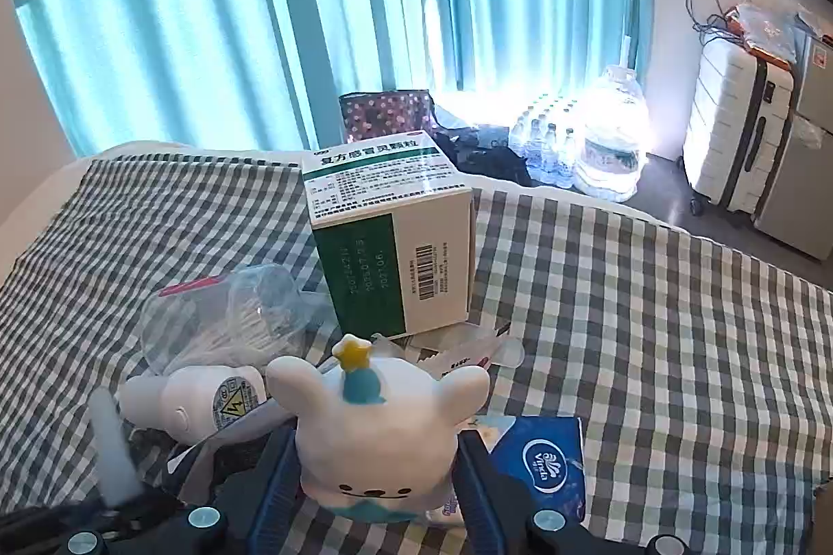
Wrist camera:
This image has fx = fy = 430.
With a horizontal ruler's zero at the left edge of the photo, which has the larger reading, the blue tissue pack or the white bear toy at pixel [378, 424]? Answer: The blue tissue pack.
Dragging both straight at the camera, does the blue tissue pack reach it after the white bear toy? Answer: Yes.
Which object has less sideways clearance from the picture's right border, the white bear toy or the blue tissue pack? Answer: The blue tissue pack.
